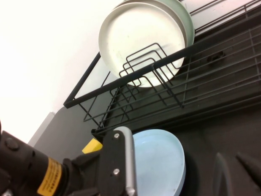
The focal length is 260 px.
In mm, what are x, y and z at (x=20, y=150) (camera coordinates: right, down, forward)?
(-99, 48, 232)

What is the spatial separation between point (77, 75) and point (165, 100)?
1.414 ft

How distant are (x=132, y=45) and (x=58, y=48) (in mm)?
337

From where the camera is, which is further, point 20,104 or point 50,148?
point 20,104

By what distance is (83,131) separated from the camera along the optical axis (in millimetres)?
648

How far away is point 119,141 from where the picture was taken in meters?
0.262

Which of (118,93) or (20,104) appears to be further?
(20,104)

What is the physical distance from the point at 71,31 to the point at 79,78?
171mm

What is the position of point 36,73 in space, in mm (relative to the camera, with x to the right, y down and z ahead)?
(-327, -85, 894)

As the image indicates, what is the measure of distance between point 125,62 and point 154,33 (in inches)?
3.83

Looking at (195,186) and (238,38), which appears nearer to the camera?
(195,186)

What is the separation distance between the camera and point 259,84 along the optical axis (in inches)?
16.03

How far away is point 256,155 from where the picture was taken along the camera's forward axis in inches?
13.36

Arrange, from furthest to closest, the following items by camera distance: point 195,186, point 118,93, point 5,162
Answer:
point 118,93 → point 195,186 → point 5,162

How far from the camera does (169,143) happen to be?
42.8cm

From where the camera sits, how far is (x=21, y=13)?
2.473 feet

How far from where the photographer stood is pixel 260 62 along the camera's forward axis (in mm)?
436

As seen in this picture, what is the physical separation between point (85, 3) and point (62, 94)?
36.5cm

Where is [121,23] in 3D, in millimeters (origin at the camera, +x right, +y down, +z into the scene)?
(-18, -154, 535)

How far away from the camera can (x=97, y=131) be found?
56.2 centimetres

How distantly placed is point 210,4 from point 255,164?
1.984ft

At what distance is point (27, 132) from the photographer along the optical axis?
1024 mm

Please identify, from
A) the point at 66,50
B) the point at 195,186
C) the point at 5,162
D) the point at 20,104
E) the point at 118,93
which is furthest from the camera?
the point at 20,104
